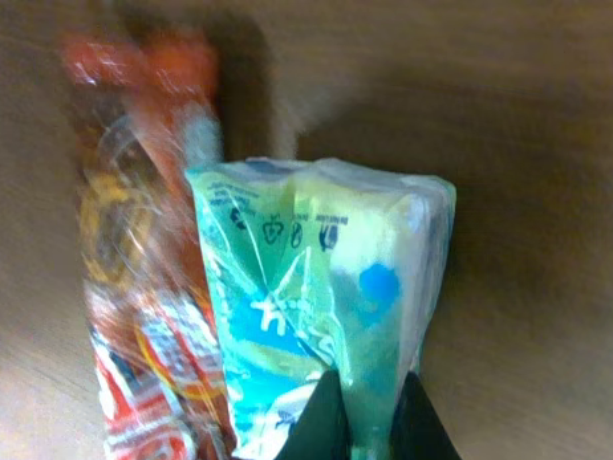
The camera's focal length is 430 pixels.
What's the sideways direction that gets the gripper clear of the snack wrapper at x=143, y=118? right
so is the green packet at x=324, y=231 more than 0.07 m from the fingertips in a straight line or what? no
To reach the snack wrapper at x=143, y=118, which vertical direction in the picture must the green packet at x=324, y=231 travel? up
